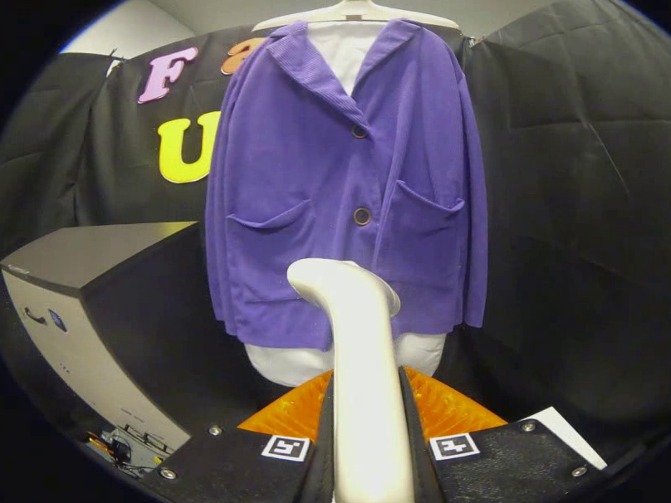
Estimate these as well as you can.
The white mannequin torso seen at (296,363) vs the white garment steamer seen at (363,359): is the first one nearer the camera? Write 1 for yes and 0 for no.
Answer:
0
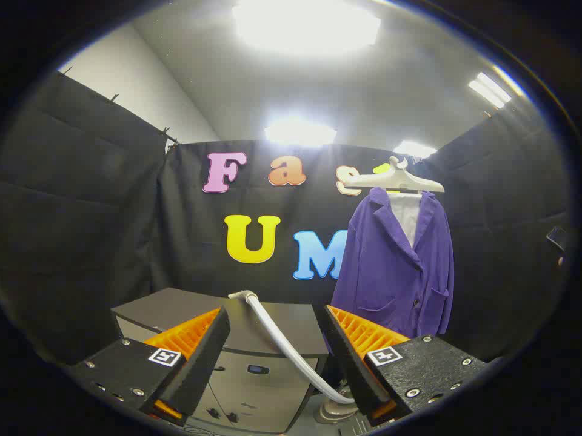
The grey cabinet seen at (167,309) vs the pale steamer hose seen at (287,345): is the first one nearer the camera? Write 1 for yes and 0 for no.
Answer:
0
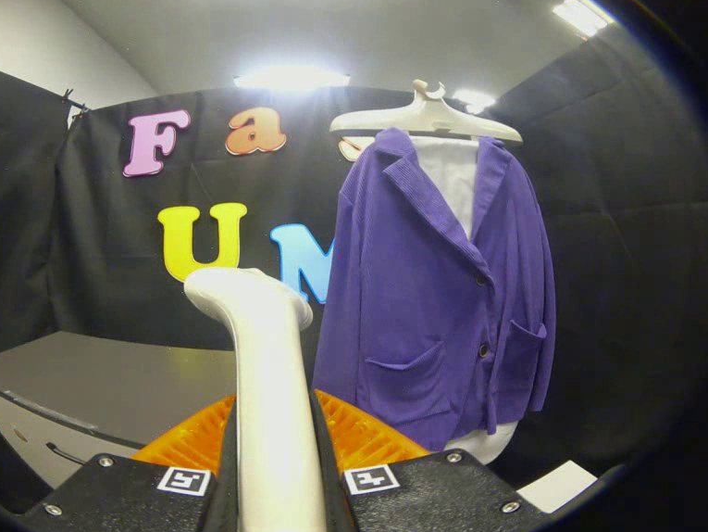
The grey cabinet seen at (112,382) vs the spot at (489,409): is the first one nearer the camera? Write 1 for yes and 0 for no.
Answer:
1
